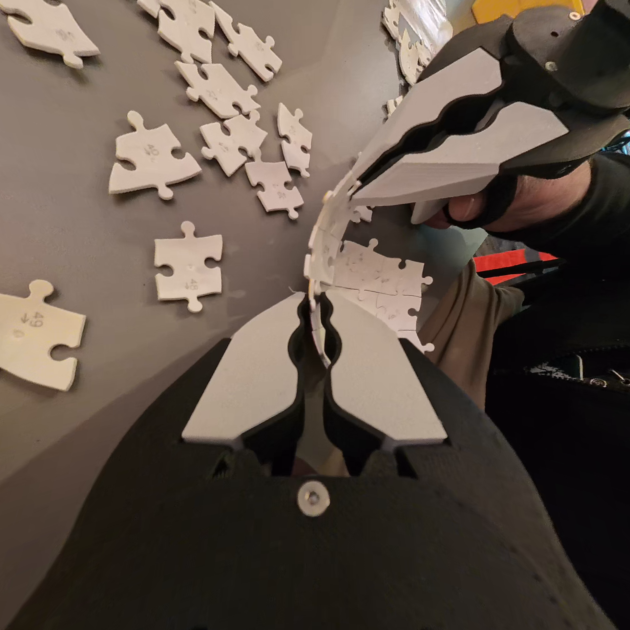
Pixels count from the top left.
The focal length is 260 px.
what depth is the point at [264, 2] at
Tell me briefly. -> Roughly 6.7 in.
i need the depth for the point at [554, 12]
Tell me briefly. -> 5.3 in.
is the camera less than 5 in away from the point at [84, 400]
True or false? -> true
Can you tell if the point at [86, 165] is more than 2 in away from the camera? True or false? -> true
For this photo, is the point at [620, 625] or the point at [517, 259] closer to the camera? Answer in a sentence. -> The point at [620, 625] is in front.
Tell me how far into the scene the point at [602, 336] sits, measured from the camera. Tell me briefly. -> 8.8 in from the camera.
